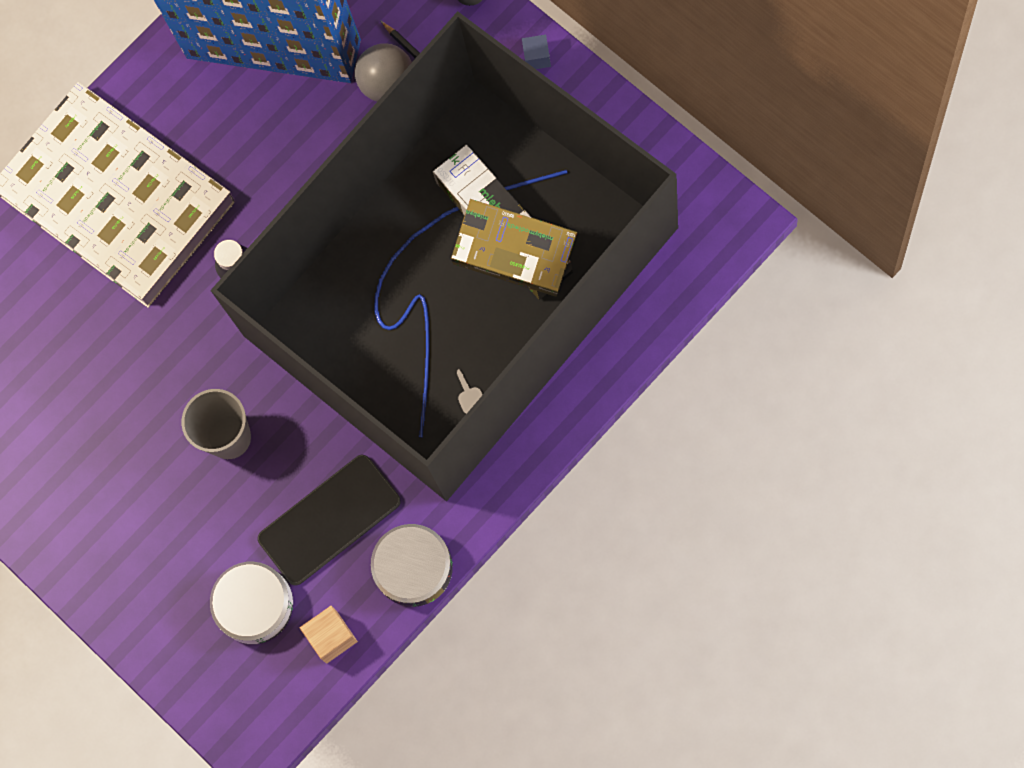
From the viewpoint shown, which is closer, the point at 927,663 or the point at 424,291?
the point at 424,291

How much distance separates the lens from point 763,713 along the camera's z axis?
9.875ft

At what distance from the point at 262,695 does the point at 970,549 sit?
1.192 meters

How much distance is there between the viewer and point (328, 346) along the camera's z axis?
7.819ft

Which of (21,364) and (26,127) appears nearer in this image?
(21,364)

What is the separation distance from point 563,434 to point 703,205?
11.97 inches

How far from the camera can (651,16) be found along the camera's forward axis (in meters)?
3.031

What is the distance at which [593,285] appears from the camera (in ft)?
7.355

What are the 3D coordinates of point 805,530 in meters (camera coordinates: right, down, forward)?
(0.420, 0.210, 3.072)

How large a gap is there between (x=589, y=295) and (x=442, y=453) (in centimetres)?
23.6

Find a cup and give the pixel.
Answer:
(216, 424)

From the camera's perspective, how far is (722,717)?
3013 millimetres

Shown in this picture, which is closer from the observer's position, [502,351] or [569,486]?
[502,351]

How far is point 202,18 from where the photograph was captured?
7.757ft

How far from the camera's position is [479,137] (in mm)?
2433

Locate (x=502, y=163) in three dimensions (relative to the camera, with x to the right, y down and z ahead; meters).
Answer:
(-0.011, -0.249, 2.422)

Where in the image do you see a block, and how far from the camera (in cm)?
(328, 634), 226.0 cm

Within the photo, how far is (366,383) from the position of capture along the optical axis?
236.8cm

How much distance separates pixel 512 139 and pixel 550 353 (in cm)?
28.9
